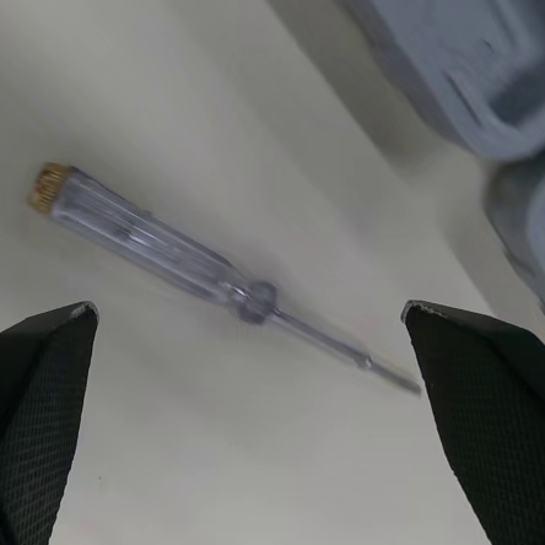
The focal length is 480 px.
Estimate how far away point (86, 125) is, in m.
0.114
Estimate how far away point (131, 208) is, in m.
0.123
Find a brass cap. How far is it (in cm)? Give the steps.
Location: (50, 179)
Endpoints: (36, 210), (57, 164)
Span in the image = sqrt((57 - 36)**2 + (210 - 164)**2) = 51 px
True span ~ 1.3 cm
Depth = focal length * true span / span in the image = 480 * 1.3 / 51 = 12.2 cm
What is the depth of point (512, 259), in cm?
14.0
